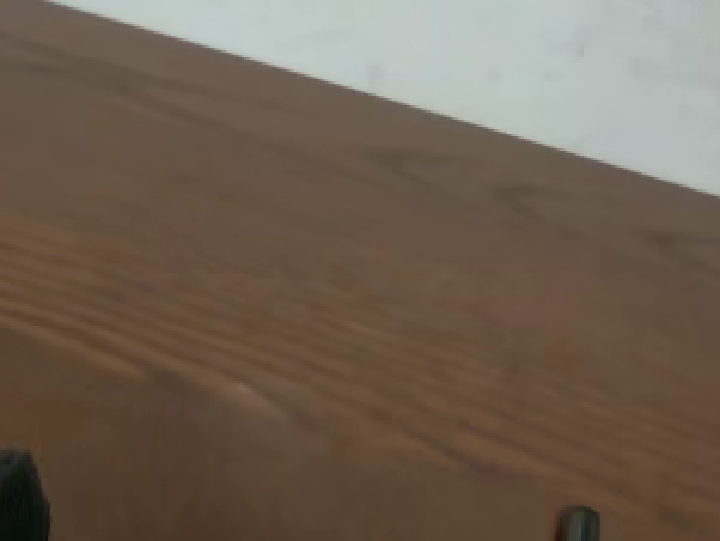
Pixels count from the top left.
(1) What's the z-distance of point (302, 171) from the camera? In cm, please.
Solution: Point (302, 171) sits about 50.3 centimetres away.
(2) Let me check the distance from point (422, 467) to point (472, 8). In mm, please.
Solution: Around 373 millimetres, point to point.
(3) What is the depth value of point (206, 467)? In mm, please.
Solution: Around 305 millimetres.
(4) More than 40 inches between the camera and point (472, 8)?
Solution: No.
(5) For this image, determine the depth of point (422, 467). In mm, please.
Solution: The depth is 328 millimetres.
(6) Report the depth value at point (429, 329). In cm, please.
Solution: Roughly 40.3 centimetres from the viewpoint.
